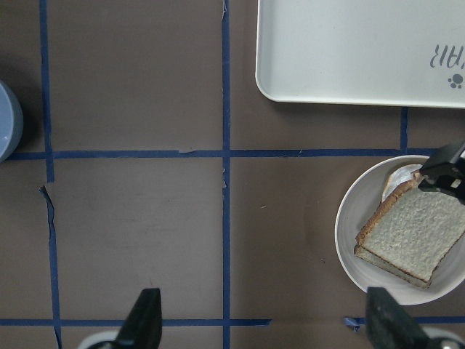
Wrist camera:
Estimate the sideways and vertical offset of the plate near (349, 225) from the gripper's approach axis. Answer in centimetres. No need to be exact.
Right 14 centimetres, down 4 centimetres

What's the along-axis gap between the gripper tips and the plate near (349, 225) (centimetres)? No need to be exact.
30 centimetres

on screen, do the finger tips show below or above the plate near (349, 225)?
Below

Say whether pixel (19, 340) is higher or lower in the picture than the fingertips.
Lower

